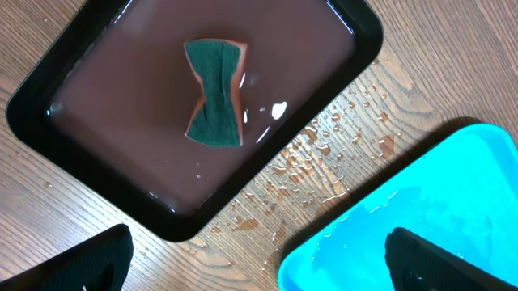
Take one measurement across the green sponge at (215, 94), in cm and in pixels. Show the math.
Real span: about 9.0 cm
Endpoints: (215, 39), (215, 146)
Apparent span = 146 - 39 = 107 px
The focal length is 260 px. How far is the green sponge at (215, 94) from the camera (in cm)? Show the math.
Distance = focal length * real span / apparent span = 260 * 9.0 / 107 = 21.9 cm
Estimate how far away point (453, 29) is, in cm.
25.3
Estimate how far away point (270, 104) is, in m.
0.256
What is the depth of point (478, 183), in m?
0.303
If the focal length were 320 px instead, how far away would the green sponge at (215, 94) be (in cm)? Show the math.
Distance = focal length * real span / apparent span = 320 * 9.0 / 107 = 26.9 cm
